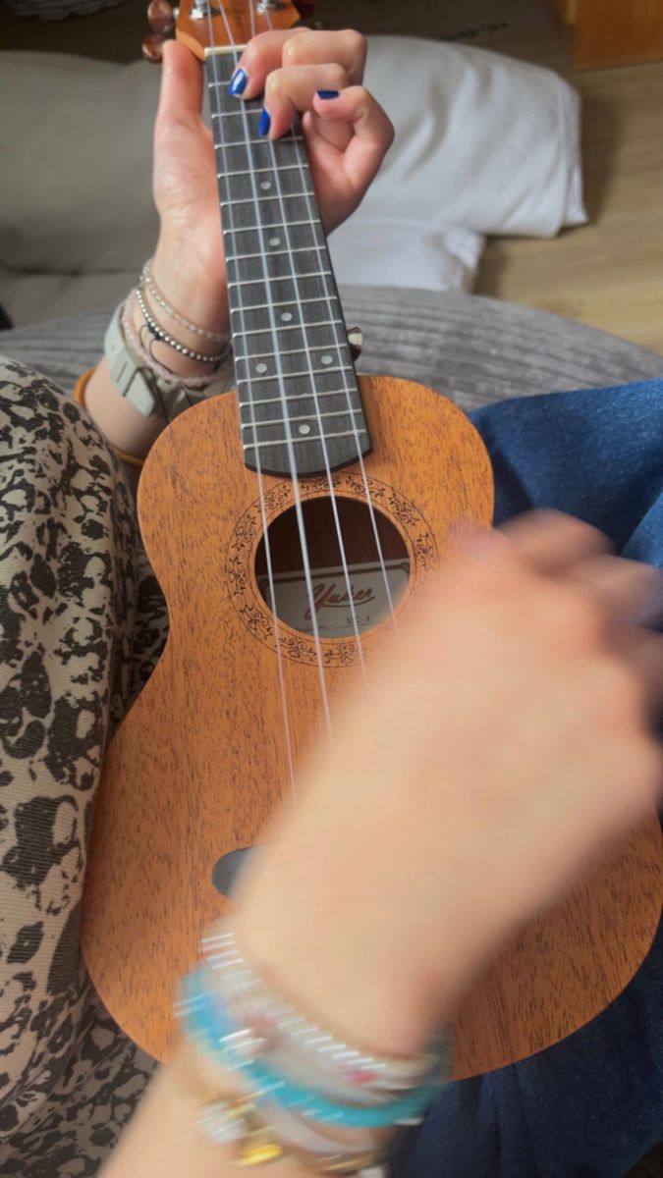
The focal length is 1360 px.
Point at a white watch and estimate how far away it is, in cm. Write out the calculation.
Location: (147, 381)
Edge pixels: (104, 347), (189, 406)
Apparent span = √((189 - 104)² + (406 - 347)²) = 103 px
Real span ≈ 4.9 cm
Depth = focal length × real span / apparent span = 1360 × 4.9 / 103 = 64.7 cm
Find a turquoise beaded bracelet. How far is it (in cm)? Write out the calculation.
Location: (275, 1084)
Edge pixels: (178, 1011), (410, 1119)
Apparent span = √((410 - 178)² + (1119 - 1011)²) = 256 px
Real span ≈ 6.9 cm
Depth = focal length × real span / apparent span = 1360 × 6.9 / 256 = 36.7 cm
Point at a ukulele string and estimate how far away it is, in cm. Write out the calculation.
Location: (253, 426)
Edge pixels: (212, 26), (295, 797)
Apparent span = √((295 - 212)² + (797 - 26)²) = 775 px
Real span ≈ 27.3 cm
Depth = focal length × real span / apparent span = 1360 × 27.3 / 775 = 47.9 cm
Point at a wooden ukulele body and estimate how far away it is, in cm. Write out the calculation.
Location: (239, 731)
Edge pixels: (192, 411), (461, 1076)
Apparent span = √((461 - 192)² + (1076 - 411)²) = 717 px
Real span ≈ 24.2 cm
Depth = focal length × real span / apparent span = 1360 × 24.2 / 717 = 45.9 cm
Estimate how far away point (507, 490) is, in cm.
61.3
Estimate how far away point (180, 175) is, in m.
0.642
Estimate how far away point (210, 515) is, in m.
0.505
